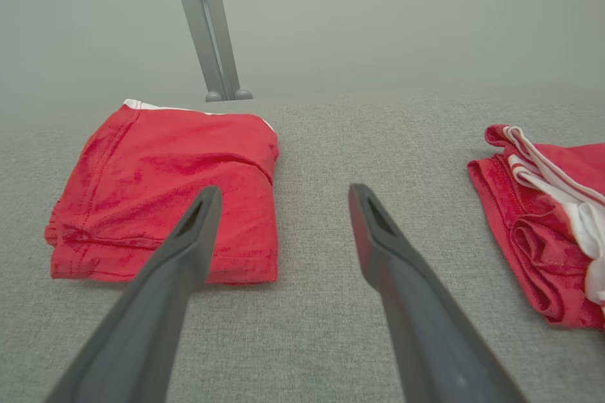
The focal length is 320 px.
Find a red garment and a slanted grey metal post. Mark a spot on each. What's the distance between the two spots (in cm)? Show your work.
Red garment: pixel (162, 152), depth ≈ 24.9 cm
Slanted grey metal post: pixel (203, 4), depth ≈ 62.3 cm
Offset in the image plane ≈ 31.1 cm
Depth offset = 62.3 - 24.9 = 37.4 cm
Straight-line distance = sqrt(offset in the image plane^2 + depth offset^2) = sqrt(31.1^2 + 37.4^2) = 48.6 cm
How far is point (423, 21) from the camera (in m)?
0.598
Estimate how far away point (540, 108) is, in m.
0.331
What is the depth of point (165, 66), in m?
0.709
